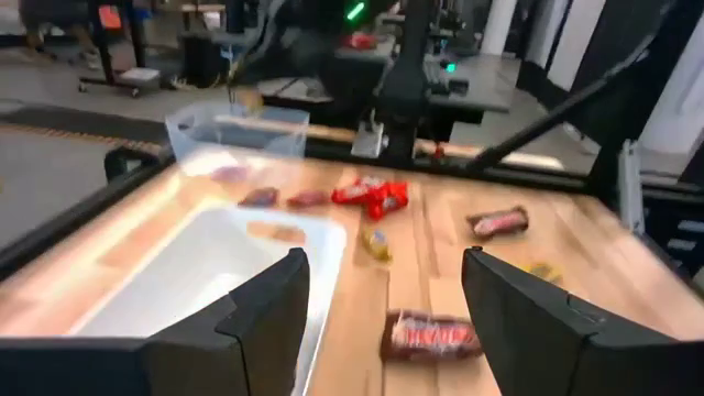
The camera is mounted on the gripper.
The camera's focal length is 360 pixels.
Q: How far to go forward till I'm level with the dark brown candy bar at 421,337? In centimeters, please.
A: I'd say 14.1 cm.
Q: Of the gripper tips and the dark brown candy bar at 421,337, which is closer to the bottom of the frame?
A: The dark brown candy bar at 421,337 is nearer the bottom of the frame than the gripper tips.
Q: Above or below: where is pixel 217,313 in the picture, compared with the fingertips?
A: Pixel 217,313 appears below the fingertips in the picture.
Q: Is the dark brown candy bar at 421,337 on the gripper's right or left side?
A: Right, judging by the image.
